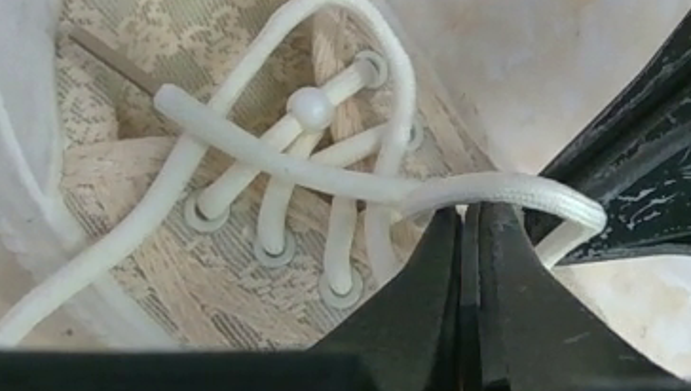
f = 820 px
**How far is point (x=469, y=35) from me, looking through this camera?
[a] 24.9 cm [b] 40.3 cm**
[a]

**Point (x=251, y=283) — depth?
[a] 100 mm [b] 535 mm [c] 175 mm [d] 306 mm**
[c]

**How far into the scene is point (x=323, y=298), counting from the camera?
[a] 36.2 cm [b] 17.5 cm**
[b]

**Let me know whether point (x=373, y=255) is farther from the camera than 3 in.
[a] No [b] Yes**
[b]

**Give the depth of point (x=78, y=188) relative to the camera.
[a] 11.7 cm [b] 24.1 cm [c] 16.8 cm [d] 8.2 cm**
[c]

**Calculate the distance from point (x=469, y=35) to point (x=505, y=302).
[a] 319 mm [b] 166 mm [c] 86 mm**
[b]

